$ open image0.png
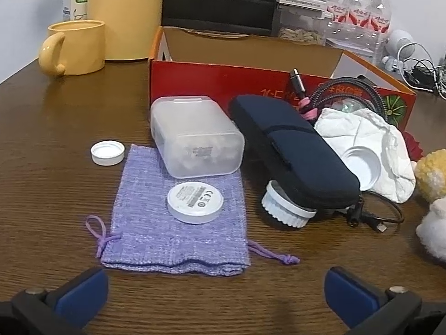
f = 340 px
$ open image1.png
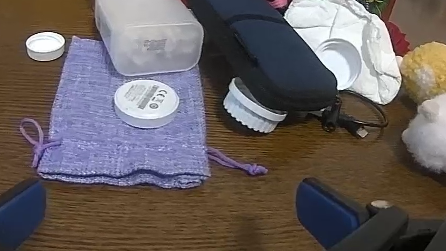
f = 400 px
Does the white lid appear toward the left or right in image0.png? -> left
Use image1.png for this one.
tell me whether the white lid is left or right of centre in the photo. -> left
